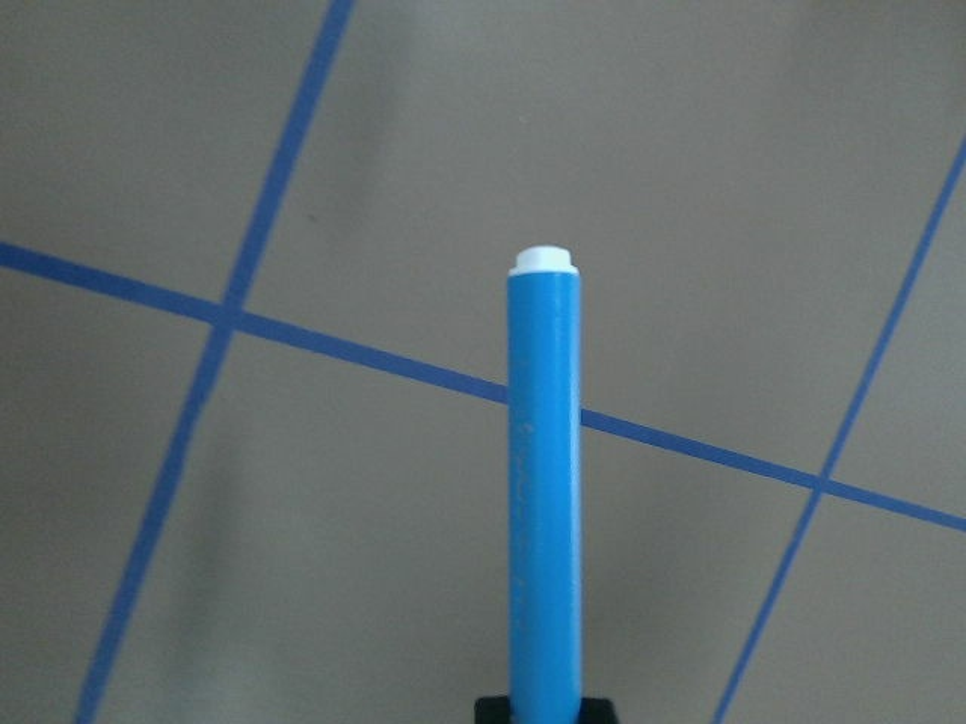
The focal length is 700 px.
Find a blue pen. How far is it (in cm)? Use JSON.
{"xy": [545, 282], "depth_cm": 13.3}
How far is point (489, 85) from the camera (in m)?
0.33
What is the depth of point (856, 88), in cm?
40.9
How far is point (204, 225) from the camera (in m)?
0.31
